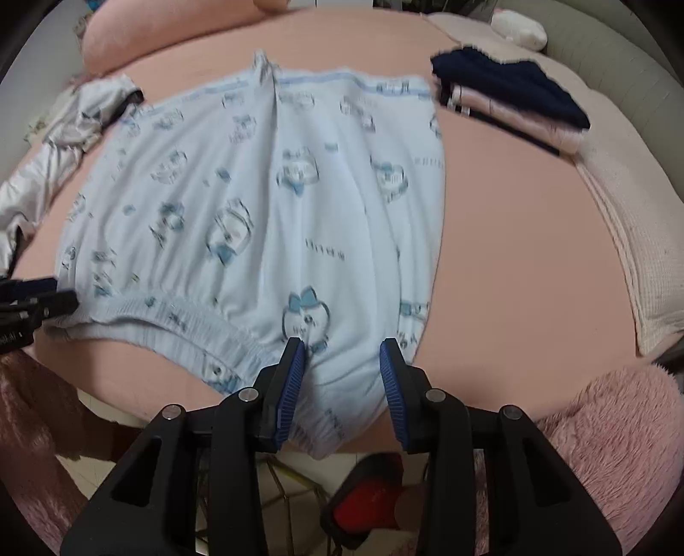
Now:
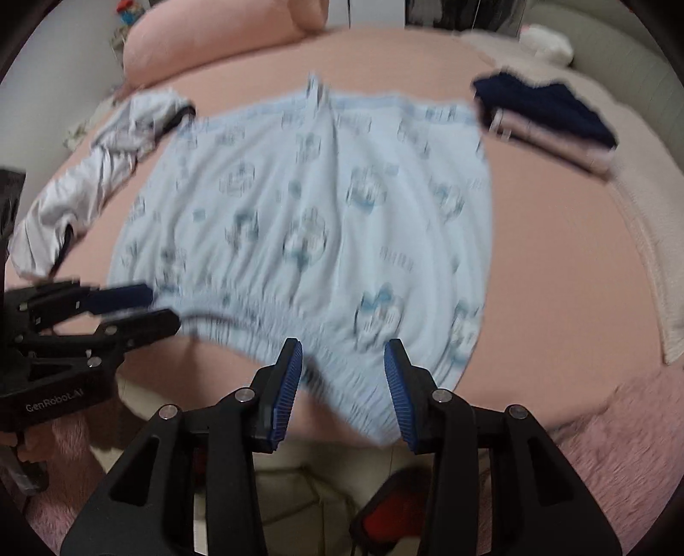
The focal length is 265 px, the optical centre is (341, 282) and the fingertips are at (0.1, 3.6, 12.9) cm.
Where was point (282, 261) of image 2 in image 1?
[205, 258]
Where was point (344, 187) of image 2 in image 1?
[275, 170]
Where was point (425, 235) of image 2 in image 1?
[362, 221]
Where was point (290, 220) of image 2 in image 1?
[215, 210]
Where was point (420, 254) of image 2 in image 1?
[355, 244]
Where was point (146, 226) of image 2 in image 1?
[82, 224]
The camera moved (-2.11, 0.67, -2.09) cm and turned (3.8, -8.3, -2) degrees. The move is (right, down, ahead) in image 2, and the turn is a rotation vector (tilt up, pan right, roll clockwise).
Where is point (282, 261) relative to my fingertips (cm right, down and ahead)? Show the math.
Same point in image 1: (205, 258)
Lens distortion: too large to triangulate
Depth by eye: about 17.5 cm
Right of the camera = (x - centre x) * depth / focal length = (282 - 341) * 17.5 / 265 = -3.9 cm
Down from the camera = (y - centre y) * depth / focal length = (261 - 282) * 17.5 / 265 = -1.4 cm
From the fingertips = (right, down, depth) - fingertips = (-3.9, -1.4, 17.5) - (0.1, 3.6, 12.9) = (-4.0, -5.0, 4.6) cm
Between the fingers? no
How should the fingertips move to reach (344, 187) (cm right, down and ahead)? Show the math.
Same point in image 1: (275, 170)
Lens distortion: too large to triangulate
Depth by eye: about 20.1 cm
Right of the camera: about 0.2 cm
Down from the camera: about -7.6 cm
From the fingertips = (right, down, depth) - fingertips = (0.2, -7.6, 20.1) - (0.1, 3.6, 12.9) = (0.1, -11.2, 7.2) cm
Between the fingers? no
